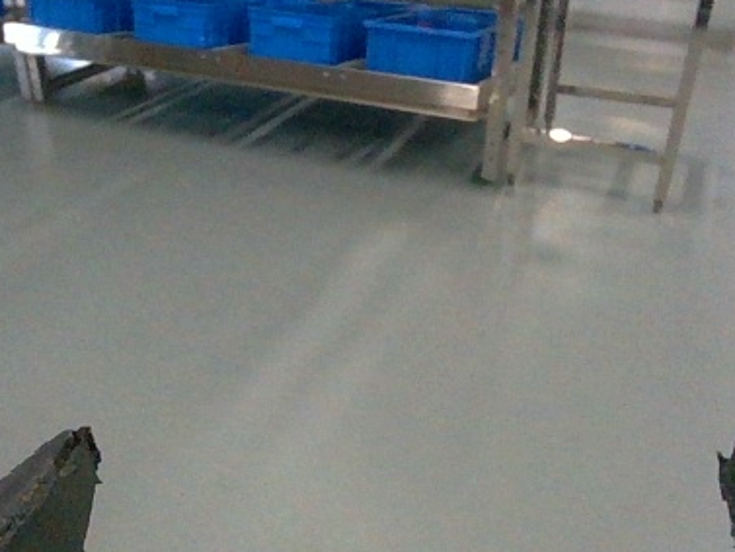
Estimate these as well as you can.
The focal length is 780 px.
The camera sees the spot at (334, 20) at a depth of 2.48 metres.
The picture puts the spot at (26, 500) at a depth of 0.08 metres.
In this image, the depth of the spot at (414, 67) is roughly 2.40 metres.
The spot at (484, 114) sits 2.43 metres from the camera.
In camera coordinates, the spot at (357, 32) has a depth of 2.64 metres.
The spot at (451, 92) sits 2.36 metres from the camera.
